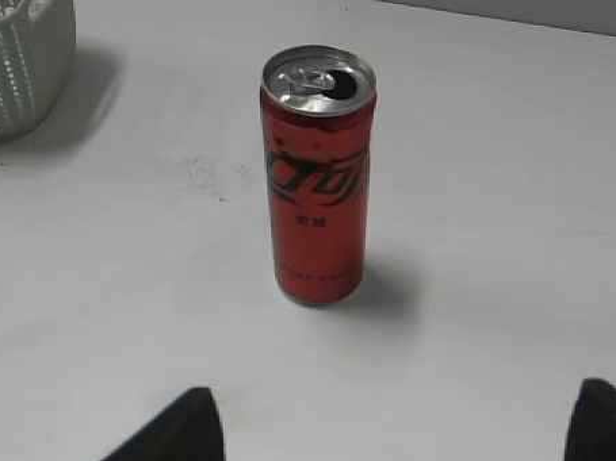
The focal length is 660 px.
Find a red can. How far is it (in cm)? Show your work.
Position in the image: (317, 175)
Edges: (267, 175), (368, 175)
Size in the image = 368 - 267 = 101 px
Physical size: about 5.0 cm
Distance from the camera = focal length * physical size / size in the image = 660 * 5.0 / 101 = 32.7 cm
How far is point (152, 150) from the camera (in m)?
0.47
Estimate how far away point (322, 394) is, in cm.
35.8
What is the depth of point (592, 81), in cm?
58.2
